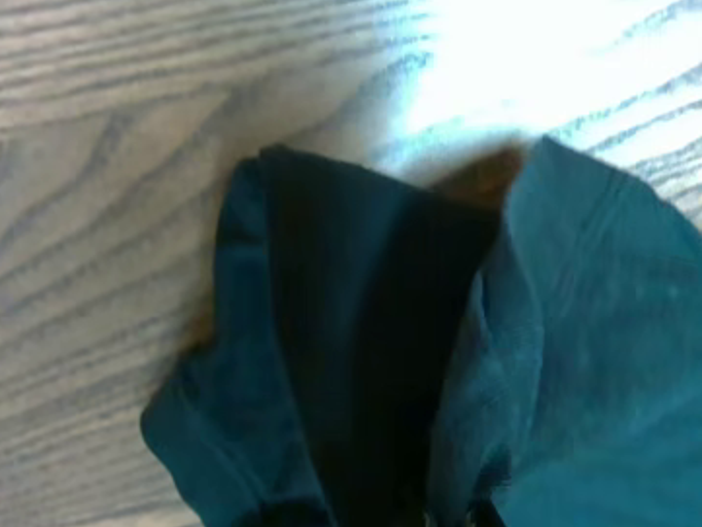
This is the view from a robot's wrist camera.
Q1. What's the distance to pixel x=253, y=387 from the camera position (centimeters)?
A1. 20.0

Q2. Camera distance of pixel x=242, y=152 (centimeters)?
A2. 18.8

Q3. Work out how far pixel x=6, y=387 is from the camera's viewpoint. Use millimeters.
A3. 210

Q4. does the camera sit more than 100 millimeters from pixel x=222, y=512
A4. yes

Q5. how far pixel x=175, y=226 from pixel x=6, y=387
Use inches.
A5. 2.9

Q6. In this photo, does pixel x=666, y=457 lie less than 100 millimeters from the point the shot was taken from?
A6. no

